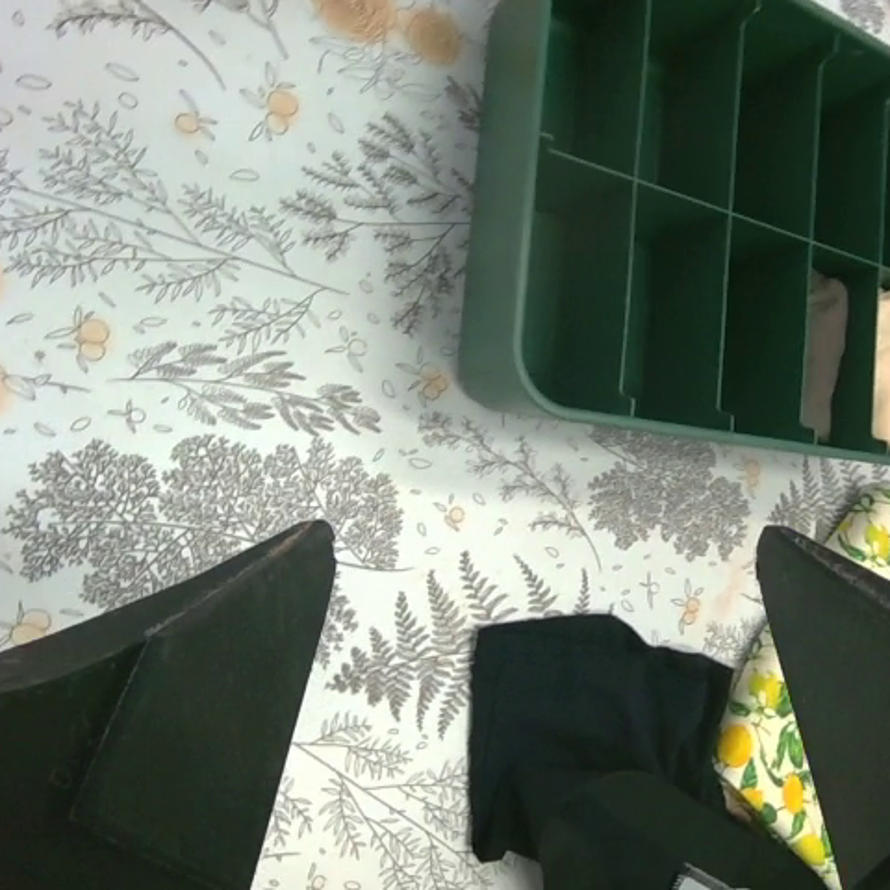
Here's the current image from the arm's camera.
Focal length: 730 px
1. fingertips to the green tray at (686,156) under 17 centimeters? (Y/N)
N
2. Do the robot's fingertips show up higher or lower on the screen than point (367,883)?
The robot's fingertips are higher in the photo.
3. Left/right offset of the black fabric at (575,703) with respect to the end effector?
Estimate: 1.4 centimeters to the right.
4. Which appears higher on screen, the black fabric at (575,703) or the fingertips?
The fingertips are higher in the picture.
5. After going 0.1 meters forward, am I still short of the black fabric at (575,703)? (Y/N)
N
